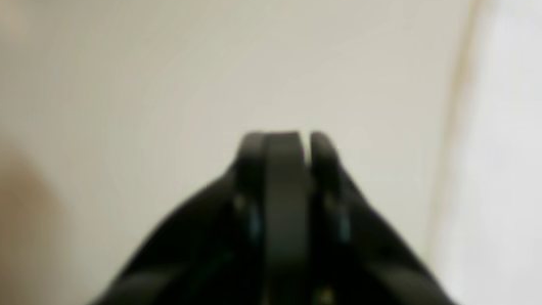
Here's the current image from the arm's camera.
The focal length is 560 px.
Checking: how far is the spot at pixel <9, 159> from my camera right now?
about 0.26 m
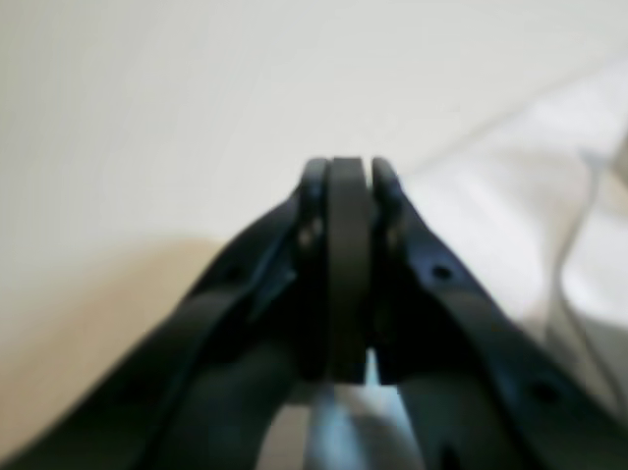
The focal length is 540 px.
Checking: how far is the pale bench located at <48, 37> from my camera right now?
about 0.16 m
